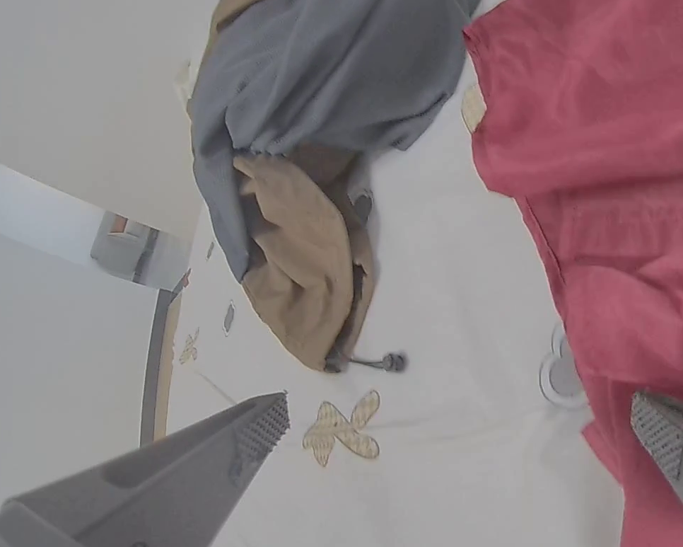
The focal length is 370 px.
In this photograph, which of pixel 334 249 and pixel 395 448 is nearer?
pixel 395 448

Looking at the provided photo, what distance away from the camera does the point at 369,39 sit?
228mm

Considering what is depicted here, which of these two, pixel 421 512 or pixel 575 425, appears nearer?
pixel 575 425

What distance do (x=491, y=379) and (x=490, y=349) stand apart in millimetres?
16

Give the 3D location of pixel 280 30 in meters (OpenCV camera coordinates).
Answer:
(-0.061, -0.192, 0.267)

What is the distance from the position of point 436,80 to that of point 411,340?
0.645 feet

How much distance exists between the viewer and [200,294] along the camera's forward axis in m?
0.67

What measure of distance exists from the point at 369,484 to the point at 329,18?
0.31 meters

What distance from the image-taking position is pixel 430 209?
0.24 meters

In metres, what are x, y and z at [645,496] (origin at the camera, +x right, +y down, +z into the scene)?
(0.093, 0.081, 0.086)

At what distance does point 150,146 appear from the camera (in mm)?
1396

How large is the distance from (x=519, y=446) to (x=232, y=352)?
38.3cm

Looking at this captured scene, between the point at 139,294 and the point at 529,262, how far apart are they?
3145 millimetres

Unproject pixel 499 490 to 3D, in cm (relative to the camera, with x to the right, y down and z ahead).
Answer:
(6.8, 10.8, 15.4)

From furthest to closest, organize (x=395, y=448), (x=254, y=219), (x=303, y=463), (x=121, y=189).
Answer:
(x=121, y=189) > (x=254, y=219) > (x=303, y=463) > (x=395, y=448)

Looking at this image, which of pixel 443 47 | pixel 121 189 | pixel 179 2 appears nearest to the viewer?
pixel 443 47

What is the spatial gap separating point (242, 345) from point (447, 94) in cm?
35.6

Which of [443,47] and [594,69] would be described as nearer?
[594,69]

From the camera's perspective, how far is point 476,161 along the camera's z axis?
0.15 meters

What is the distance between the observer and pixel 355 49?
229mm

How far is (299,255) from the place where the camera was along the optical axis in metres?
0.33

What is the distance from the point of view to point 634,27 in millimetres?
127

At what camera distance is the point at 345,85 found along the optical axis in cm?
24.3
